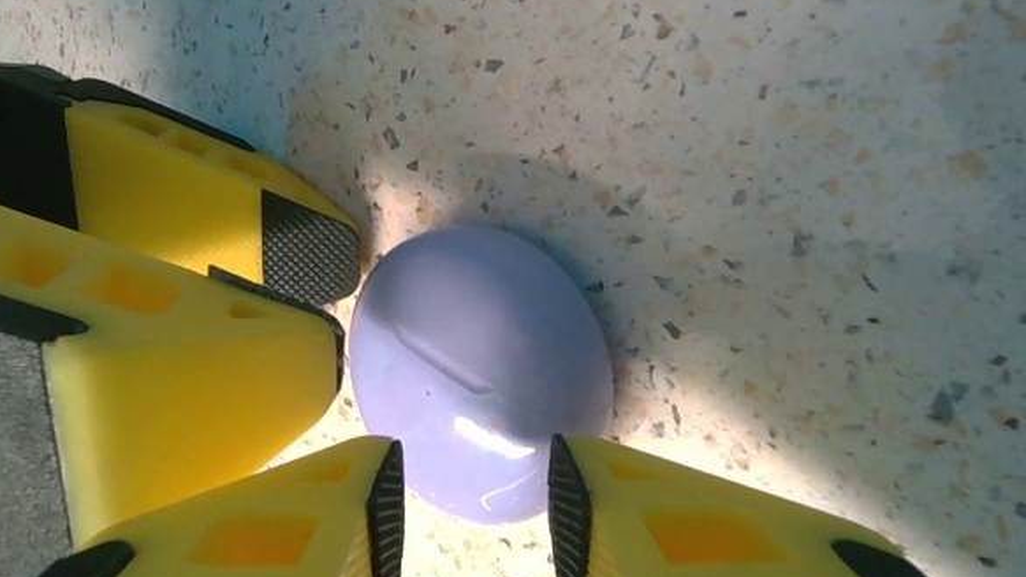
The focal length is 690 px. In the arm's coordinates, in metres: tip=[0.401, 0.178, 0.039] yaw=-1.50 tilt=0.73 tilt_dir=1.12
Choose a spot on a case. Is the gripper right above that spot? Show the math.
Case: pixel (479, 366)
Spot straight below the gripper: (512, 445)
Gap right in the picture ≈ -0.006 m
Gap up in the picture ≈ 0.010 m
Picture right, in the arm's axes = (cos(yaw), sin(yaw)) = (cos(-1.50), sin(-1.50)) = (0.071, -0.997)
Picture up, in the arm's axes = (-sin(yaw), cos(yaw)) = (0.997, 0.071)
Move = gap right · picture right + gap up · picture up = -0.006 · (0.071, -0.997) + 0.010 · (0.997, 0.071) = (0.010, 0.007) m
Target = tip + move = (0.401, 0.178) + (0.010, 0.007) = (0.411, 0.185) m
Length of the move = √(0.010² + 0.007²) = 0.012 m
Lined up (within 0.02 m)? 0.012 < 0.02, so yes
